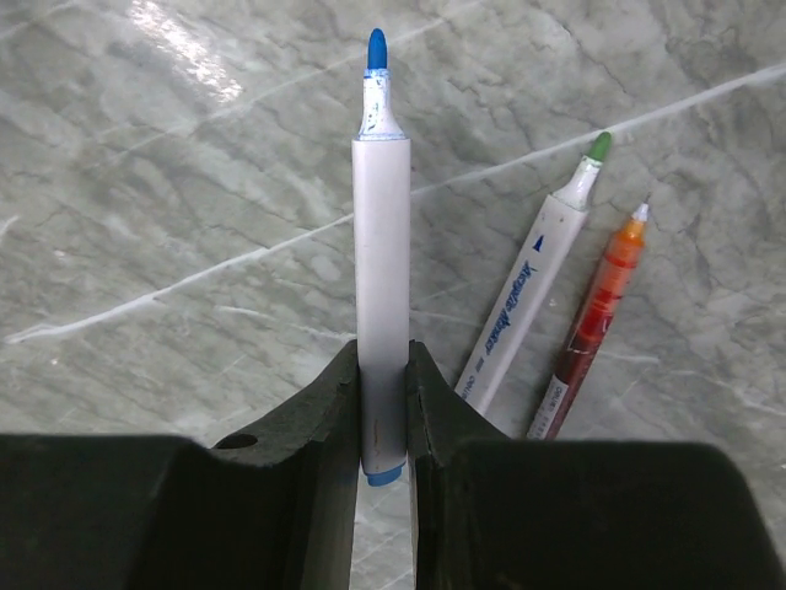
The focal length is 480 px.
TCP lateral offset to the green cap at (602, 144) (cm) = 5.8 right
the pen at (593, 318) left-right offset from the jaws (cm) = 6.5 right
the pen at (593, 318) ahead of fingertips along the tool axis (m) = 0.009
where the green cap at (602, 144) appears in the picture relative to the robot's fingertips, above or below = above
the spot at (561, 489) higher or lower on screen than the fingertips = lower
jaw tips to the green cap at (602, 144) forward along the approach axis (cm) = 3.1
